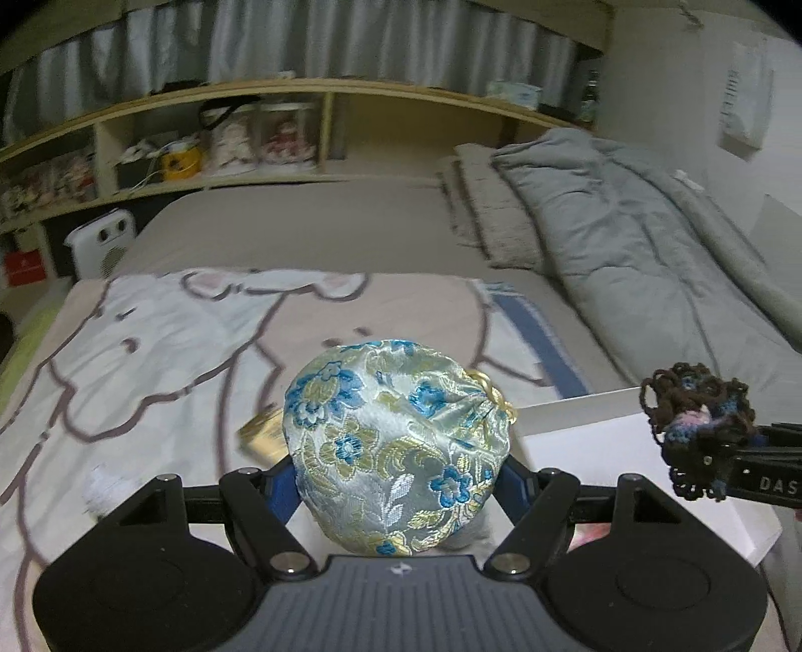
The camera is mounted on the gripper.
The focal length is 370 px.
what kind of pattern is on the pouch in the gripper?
it has blue flowers with gold and pale leafy designs on a silvery fabric.
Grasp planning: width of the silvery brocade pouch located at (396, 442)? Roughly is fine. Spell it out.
eight centimetres
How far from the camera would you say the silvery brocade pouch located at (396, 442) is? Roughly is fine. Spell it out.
eleven centimetres
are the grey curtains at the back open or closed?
closed
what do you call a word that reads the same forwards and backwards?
it's called a palindrome.
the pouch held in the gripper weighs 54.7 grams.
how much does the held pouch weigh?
it weighs 54.7 grams.
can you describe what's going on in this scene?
a black gripper is holding a shiny floral pouch over a bed covered with a cartoon-print blanket. a white box sits to the right, with another gripper arm holding a dark, curly bundle near it. behind the bed there's a wooden shelf with assorted items and grey curtains above.
